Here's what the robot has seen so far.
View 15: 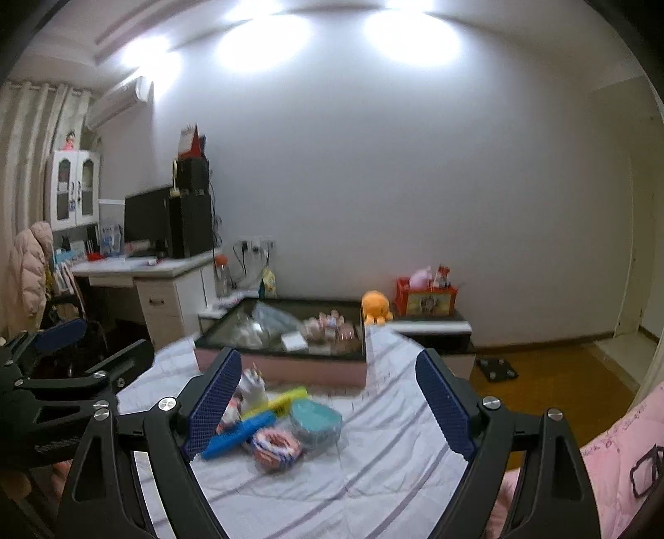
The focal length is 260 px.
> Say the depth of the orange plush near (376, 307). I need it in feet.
4.1ft.
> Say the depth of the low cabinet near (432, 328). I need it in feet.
3.9ft.
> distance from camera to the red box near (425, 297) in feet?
4.2ft.
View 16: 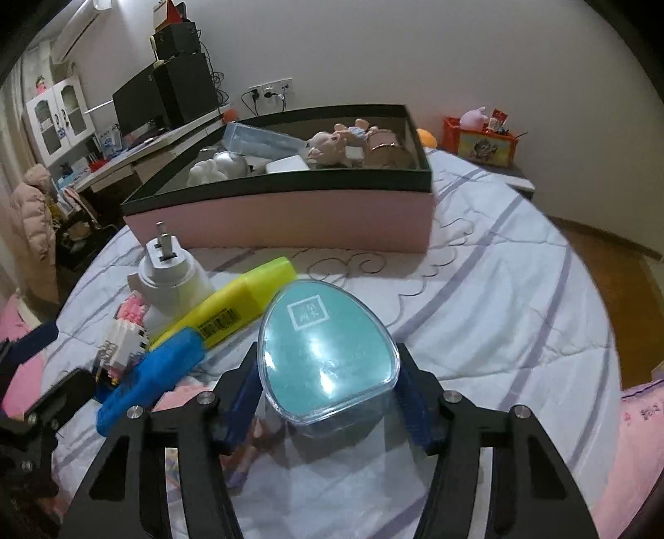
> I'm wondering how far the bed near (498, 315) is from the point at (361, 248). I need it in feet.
0.3ft.
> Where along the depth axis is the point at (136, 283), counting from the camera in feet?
0.4ft.
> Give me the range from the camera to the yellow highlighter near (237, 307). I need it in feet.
0.5ft.
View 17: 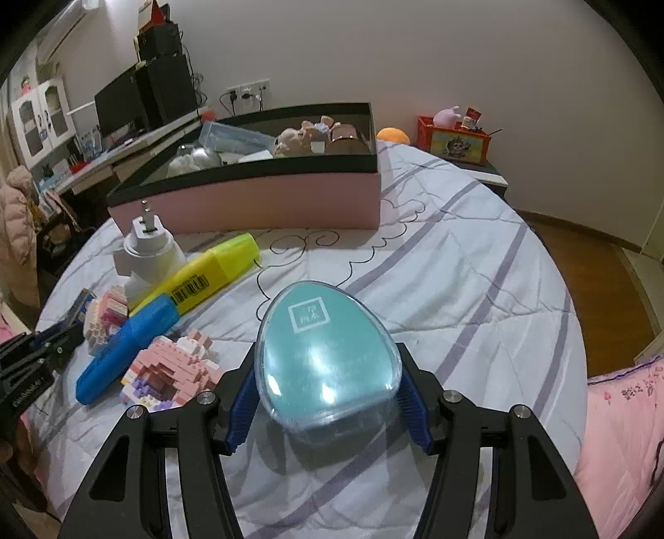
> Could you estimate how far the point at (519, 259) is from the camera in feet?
0.5ft.
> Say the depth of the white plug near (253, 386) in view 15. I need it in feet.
1.0ft.
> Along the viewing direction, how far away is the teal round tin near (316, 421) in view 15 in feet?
0.8ft.
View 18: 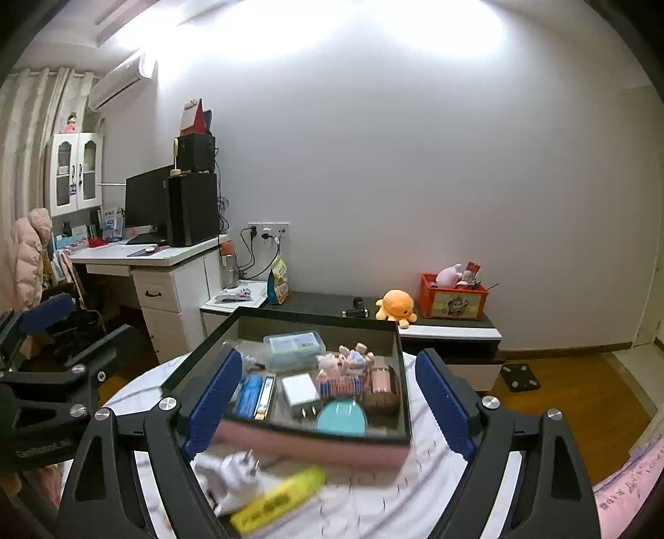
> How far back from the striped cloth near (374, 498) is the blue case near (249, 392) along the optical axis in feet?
0.4ft.
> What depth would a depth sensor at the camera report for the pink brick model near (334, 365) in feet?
1.1ft.
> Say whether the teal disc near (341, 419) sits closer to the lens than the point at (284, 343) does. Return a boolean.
True
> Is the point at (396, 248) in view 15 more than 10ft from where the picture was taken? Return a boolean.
False
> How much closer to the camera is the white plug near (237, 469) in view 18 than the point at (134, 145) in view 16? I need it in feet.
3.0ft.
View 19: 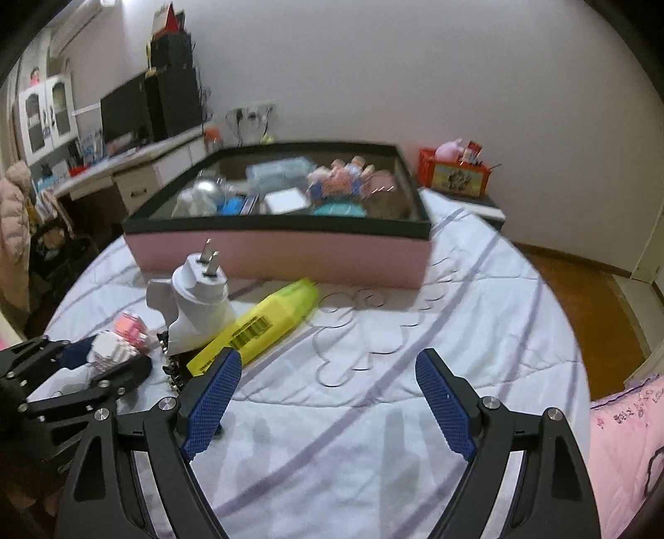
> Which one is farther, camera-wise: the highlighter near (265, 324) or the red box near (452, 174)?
The red box.
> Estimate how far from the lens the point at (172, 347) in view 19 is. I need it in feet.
0.4ft.
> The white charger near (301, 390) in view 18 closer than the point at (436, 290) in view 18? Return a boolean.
True
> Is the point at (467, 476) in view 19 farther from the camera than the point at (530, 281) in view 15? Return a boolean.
False
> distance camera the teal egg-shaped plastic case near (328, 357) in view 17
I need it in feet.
0.3ft.
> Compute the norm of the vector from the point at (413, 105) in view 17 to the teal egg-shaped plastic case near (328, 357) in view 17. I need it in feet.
4.4ft.
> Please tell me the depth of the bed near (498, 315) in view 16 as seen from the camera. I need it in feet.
0.4ft.
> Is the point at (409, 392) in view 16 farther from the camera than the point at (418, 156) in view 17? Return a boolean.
False
